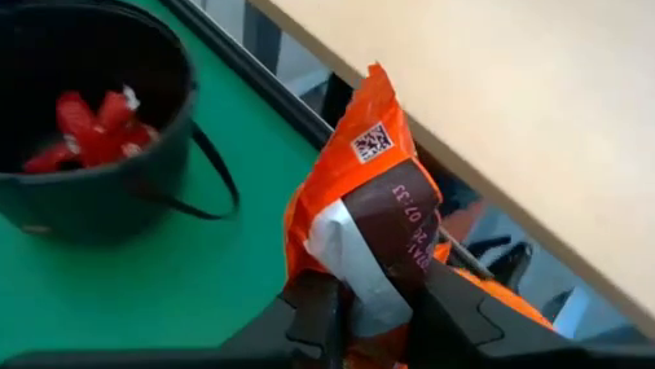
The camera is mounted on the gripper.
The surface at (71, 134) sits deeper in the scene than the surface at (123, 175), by 8.6 cm.
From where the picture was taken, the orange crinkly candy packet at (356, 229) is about 7.9 cm away.
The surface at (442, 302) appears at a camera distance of 7.3 cm.
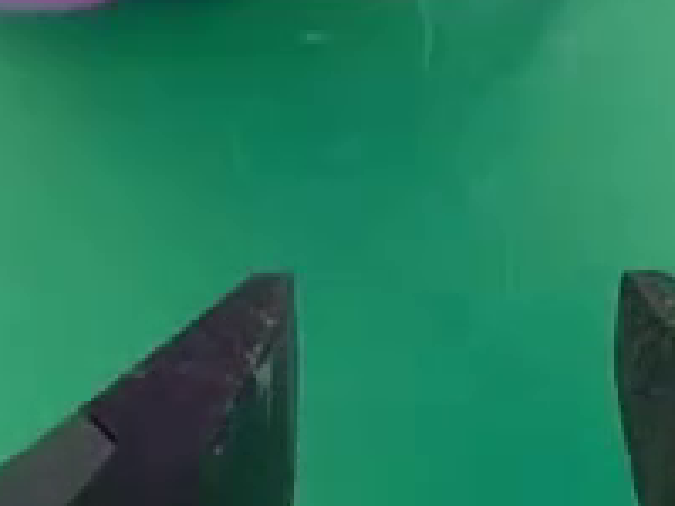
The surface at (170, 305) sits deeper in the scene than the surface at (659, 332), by 15.2 cm.
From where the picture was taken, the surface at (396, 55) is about 23.9 cm away.
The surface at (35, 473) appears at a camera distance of 6.8 cm.
